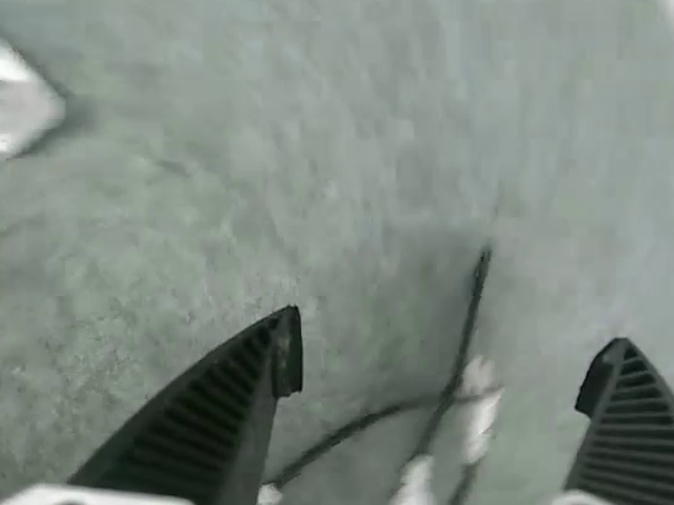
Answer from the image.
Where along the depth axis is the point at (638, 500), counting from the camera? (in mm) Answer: 78 millimeters.
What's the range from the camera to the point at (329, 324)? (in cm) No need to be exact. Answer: 29 centimeters.
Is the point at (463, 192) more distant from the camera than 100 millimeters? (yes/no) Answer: Yes.
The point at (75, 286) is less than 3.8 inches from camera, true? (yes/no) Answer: No.
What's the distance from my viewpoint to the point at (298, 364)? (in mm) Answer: 124 millimeters.
